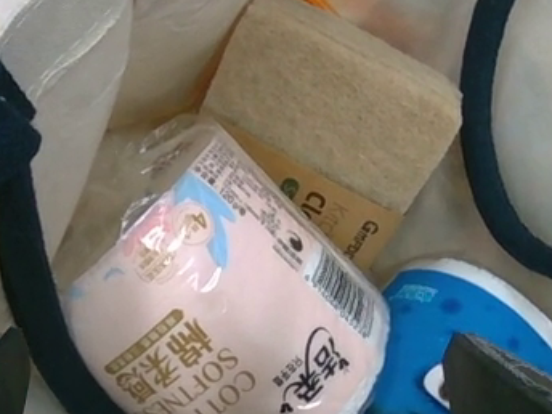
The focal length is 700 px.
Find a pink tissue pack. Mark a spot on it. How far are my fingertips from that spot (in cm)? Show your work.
Where the fingertips would meet: at (237, 348), depth: about 14.9 cm
Pink tissue pack: at (225, 328), depth: about 23.9 cm
Ahead = object depth - fingertip depth = 23.9 - 14.9 = 9.0 cm
Right of the fingertips: about -0.6 cm
Down from the fingertips: about 0.6 cm
Distance = sqrt(ahead^2 + right^2 + down^2) = sqrt(9.0^2 + (-0.6)^2 + 0.6^2) = 9.0 cm
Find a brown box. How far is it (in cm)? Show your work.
Pixel: (329, 119)
Opposite edges: (222, 56), (423, 186)
Size in pixels = sqrt((423 - 222)^2 + (186 - 56)^2) = 239 px
Physical size: about 9.9 cm
Distance from the camera = focal length * physical size / size in pixels = 700 * 9.9 / 239 = 29.0 cm
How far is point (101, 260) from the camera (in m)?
0.232
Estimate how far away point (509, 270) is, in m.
0.322
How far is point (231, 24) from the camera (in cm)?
28.1
